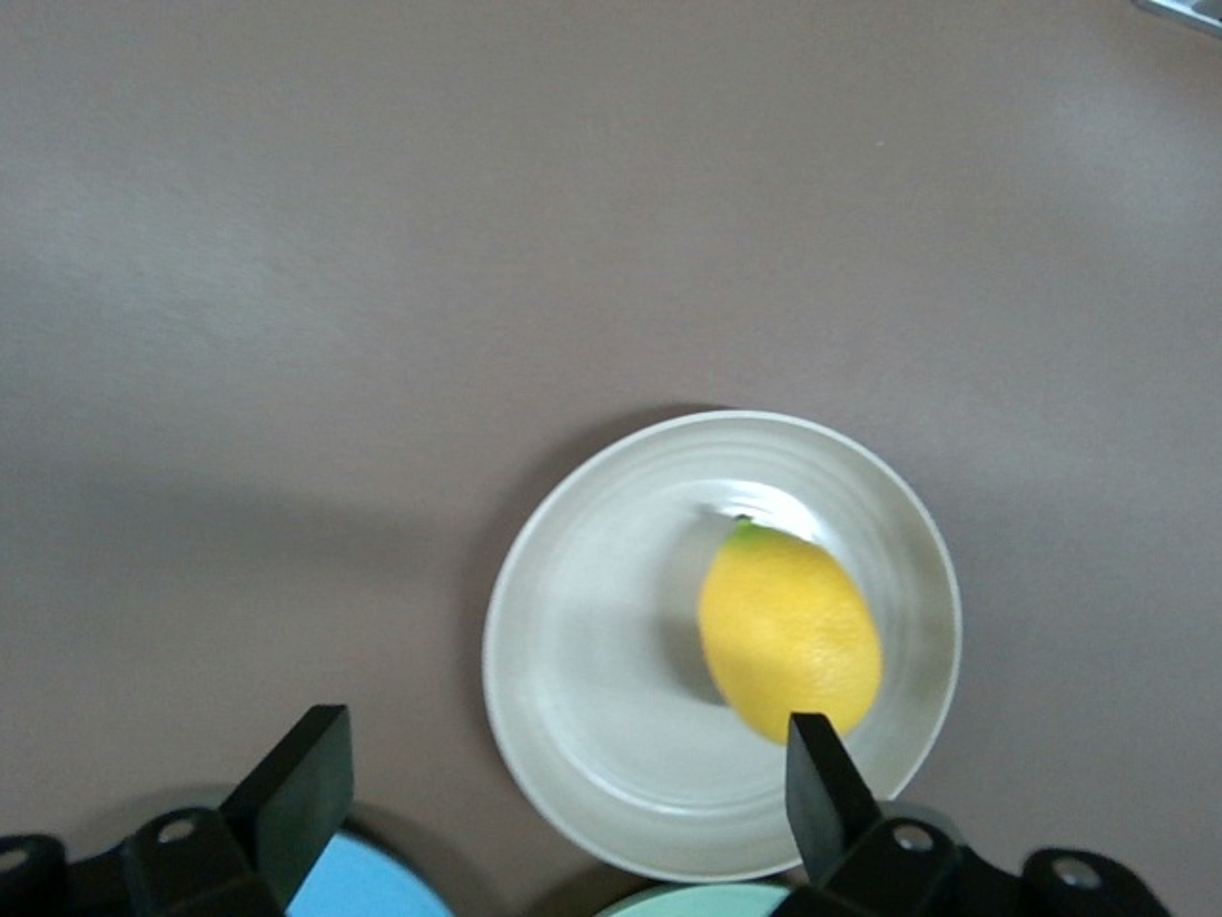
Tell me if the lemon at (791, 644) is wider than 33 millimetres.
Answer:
Yes
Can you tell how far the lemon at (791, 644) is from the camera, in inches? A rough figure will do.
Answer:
Somewhere near 10 inches.
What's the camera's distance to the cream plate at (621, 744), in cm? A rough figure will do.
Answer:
It's 31 centimetres away.
